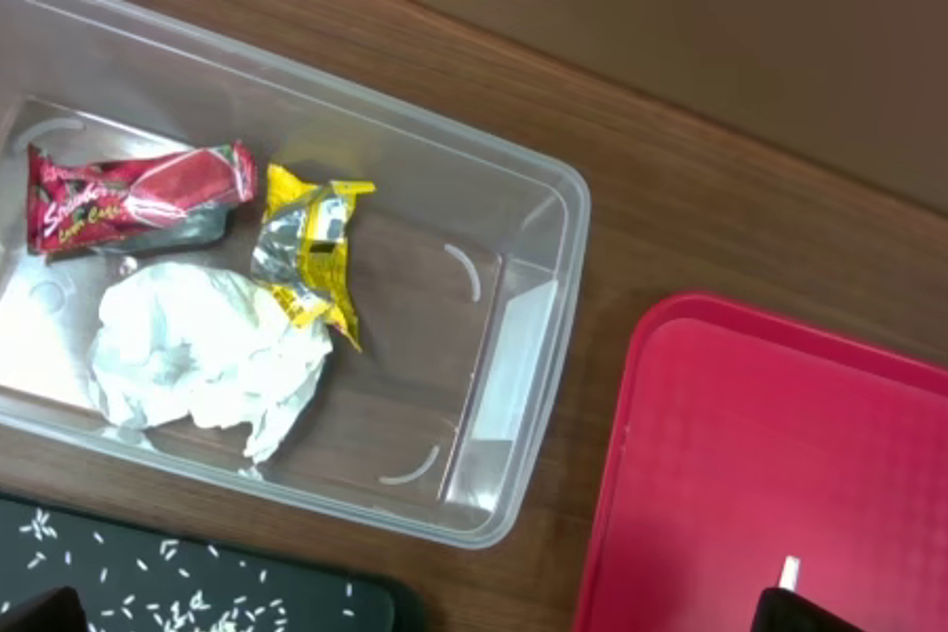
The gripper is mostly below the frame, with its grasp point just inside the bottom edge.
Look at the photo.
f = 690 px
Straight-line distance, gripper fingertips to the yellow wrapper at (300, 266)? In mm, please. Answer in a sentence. The straight-line distance between the gripper tips and the yellow wrapper at (300, 266) is 279 millimeters.
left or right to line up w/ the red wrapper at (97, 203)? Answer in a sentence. In this image, the red wrapper at (97, 203) sits on the gripper's left.
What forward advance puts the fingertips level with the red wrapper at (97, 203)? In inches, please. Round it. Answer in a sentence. To be level with the red wrapper at (97, 203), the gripper must still advance 11 inches.
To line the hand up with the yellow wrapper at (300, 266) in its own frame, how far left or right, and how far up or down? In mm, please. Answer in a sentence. It's 64 millimeters to the left and 30 millimeters down in the gripper's frame.
